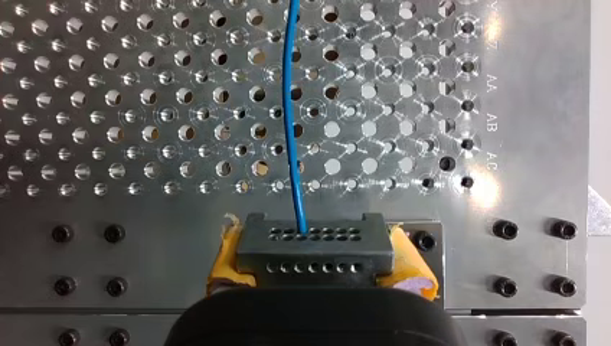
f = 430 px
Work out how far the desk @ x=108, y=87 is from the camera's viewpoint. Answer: 23.9 cm
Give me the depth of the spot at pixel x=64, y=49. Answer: 24.0 cm
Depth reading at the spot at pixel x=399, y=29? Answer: 22.7 cm
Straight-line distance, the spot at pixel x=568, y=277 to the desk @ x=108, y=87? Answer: 26.6 cm
